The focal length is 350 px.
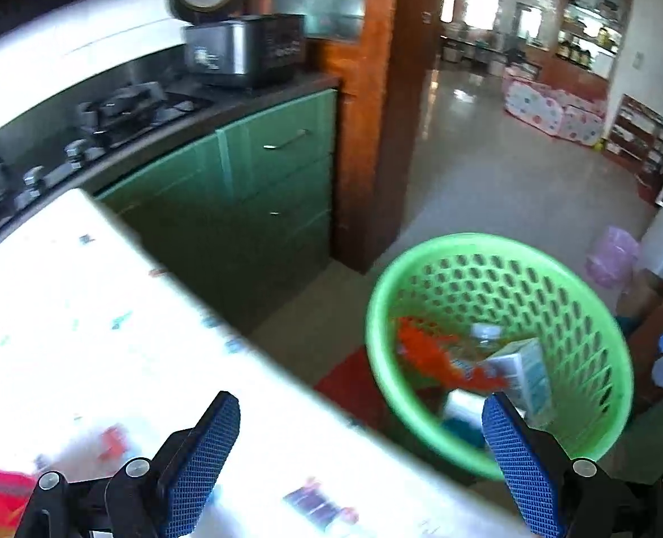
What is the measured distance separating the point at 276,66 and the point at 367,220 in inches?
24.03

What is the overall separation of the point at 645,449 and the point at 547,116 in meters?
3.192

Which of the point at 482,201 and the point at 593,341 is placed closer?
the point at 593,341

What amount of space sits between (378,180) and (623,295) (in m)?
1.294

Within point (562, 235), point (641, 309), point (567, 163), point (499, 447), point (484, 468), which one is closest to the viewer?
point (499, 447)

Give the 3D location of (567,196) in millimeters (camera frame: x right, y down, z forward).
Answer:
(1597, -542, 1973)

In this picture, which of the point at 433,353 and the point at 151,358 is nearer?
the point at 151,358

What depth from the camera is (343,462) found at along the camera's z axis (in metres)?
0.187

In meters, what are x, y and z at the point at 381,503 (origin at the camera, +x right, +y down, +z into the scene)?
(0.027, 0.136, 0.168)

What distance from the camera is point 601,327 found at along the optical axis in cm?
28.9

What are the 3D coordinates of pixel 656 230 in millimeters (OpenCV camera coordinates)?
(1691, -262, 1234)

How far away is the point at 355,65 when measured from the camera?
86.4cm

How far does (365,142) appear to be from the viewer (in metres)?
1.007

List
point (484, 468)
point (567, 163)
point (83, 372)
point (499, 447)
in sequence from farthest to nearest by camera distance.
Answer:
1. point (567, 163)
2. point (83, 372)
3. point (484, 468)
4. point (499, 447)

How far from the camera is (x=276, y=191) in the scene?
36.48 inches

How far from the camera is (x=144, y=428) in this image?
0.197 m

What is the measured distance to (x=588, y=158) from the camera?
102.30 inches

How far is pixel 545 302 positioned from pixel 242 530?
0.389 metres

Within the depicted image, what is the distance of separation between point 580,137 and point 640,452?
3289mm

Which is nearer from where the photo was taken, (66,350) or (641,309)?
(66,350)

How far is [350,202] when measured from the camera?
3.871 feet

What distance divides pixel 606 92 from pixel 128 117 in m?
4.512

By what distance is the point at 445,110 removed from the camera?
2933 mm
